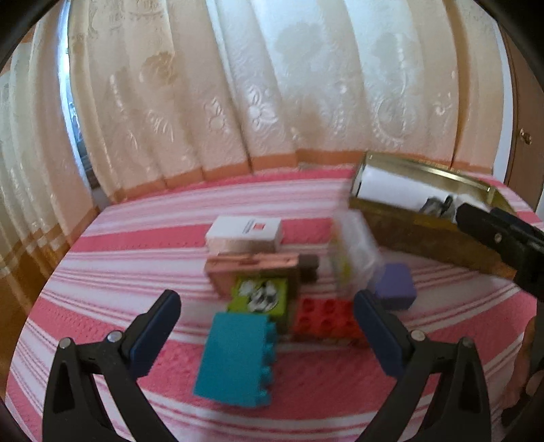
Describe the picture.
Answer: Several colourful block-like objects sit on a striped surface near an open box, with black gripper parts at the edges and pale curtains behind.
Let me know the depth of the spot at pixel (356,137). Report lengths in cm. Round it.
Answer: 34 centimetres
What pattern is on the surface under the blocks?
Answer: It has pink and white stripes.
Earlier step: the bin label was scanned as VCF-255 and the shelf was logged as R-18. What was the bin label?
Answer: The bin label was VCF-255.
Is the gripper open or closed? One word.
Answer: Open
